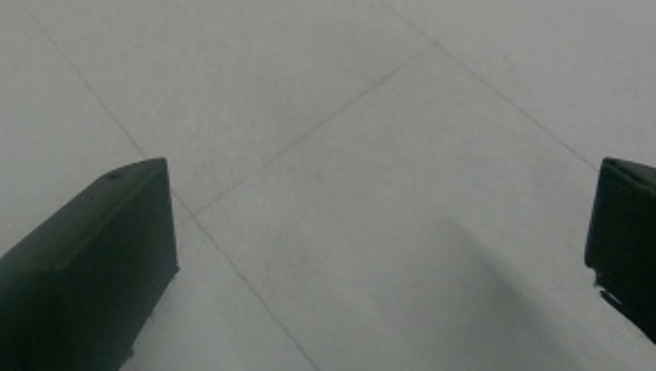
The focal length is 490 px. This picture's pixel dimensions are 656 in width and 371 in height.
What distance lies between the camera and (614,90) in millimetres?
154

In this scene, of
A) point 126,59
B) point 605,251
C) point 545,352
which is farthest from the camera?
point 126,59

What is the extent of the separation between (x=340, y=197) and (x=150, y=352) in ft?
0.193

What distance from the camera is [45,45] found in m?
0.148

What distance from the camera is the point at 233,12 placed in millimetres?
159

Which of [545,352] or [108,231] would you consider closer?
[108,231]

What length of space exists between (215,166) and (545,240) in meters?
0.092

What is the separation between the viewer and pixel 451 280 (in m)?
0.124

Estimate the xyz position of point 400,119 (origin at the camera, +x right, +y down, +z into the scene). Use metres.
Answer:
(0.022, -0.020, 0.144)

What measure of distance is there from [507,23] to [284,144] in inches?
3.58

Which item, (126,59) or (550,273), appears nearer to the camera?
(550,273)

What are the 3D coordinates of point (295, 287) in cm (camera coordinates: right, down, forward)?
(-0.8, 2.5, 12.1)

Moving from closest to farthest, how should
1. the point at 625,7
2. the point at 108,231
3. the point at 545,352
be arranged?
the point at 108,231 → the point at 545,352 → the point at 625,7

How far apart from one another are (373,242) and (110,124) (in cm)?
8.1

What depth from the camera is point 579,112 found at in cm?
15.0

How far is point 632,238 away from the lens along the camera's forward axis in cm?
8.3

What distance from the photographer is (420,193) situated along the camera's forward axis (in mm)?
134

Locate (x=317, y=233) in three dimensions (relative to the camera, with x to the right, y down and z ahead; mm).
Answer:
(-3, 12, 127)

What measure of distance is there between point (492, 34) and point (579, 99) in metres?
0.036

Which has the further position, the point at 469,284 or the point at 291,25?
the point at 291,25

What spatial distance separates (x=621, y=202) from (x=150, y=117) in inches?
4.67

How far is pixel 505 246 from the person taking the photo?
129 mm

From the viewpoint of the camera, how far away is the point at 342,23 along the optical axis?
0.524 feet
